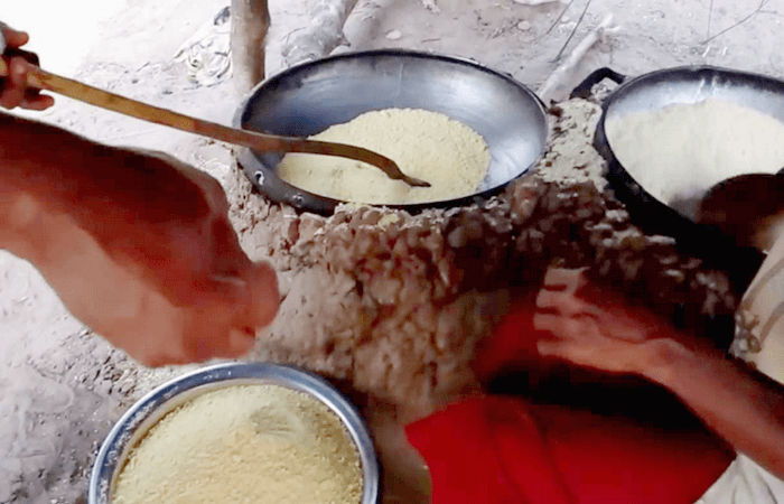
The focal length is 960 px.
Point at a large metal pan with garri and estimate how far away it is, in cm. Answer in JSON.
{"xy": [400, 90], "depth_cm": 177.6}
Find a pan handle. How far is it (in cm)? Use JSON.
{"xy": [595, 81], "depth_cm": 175.7}
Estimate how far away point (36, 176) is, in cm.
95.3
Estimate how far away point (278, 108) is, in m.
1.683
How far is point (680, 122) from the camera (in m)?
1.657
